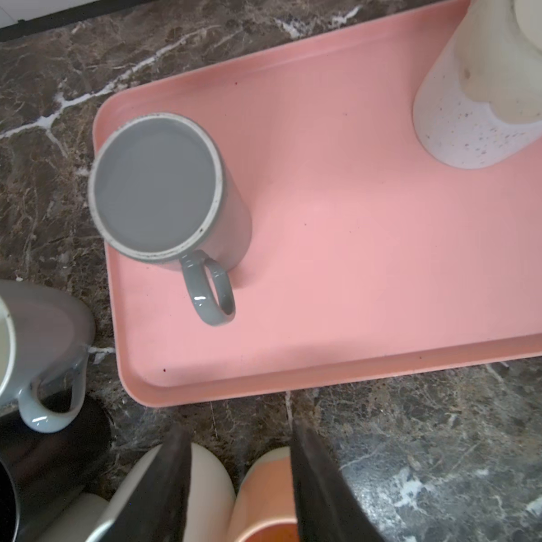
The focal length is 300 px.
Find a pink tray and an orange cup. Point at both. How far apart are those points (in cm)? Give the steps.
Pink tray: at (411, 266), depth ≈ 24.5 cm
Orange cup: at (263, 520), depth ≈ 16.1 cm
Gap across the image ≈ 17.9 cm
Depth gap = 24.5 - 16.1 = 8.4 cm
Total distance = √(gap across the image² + depth gap²) = √(17.9² + 8.4²) = 19.8 cm
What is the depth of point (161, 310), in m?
0.27
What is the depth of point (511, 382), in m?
0.23
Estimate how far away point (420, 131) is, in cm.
24.5
